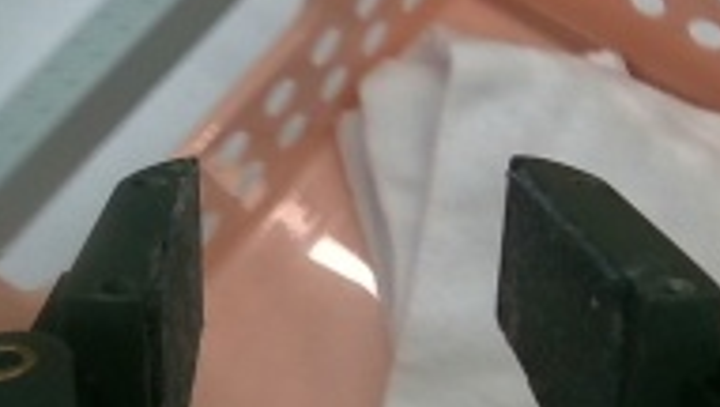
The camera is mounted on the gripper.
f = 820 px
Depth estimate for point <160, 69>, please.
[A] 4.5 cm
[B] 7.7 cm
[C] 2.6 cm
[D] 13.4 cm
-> D
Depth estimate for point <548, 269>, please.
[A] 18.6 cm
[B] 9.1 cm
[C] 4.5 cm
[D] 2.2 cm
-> B
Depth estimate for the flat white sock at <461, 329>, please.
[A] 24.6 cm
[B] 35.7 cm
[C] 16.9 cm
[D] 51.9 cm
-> C
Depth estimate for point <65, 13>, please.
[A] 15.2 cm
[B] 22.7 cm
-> B
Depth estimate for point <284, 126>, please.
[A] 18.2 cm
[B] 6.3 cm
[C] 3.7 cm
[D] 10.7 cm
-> A
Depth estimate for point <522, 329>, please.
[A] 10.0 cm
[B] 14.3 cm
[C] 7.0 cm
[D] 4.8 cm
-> A
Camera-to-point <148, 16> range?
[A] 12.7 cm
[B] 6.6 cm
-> A
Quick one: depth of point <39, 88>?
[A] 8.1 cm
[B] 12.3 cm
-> B
